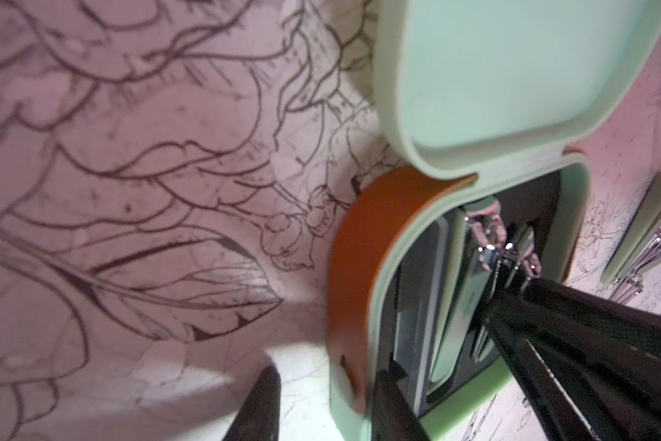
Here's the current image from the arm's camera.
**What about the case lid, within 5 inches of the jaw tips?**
yes

